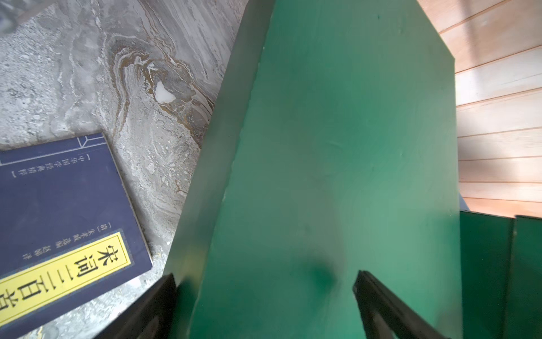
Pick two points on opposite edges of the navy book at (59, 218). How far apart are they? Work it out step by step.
Actual size ~ 13.2 cm
Edge pixels: (45, 143), (77, 306)
Size in the image = sqrt((77 - 45)**2 + (306 - 143)**2) = 166 px
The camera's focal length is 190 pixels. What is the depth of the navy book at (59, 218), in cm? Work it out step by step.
Depth = focal length * actual size / size in the image = 190 * 13.2 / 166 = 15.1 cm
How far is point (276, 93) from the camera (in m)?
0.086
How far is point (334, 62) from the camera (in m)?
0.108
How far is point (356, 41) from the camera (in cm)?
12.0
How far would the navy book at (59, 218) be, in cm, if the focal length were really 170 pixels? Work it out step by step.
Depth = focal length * actual size / size in the image = 170 * 13.2 / 166 = 13.5 cm
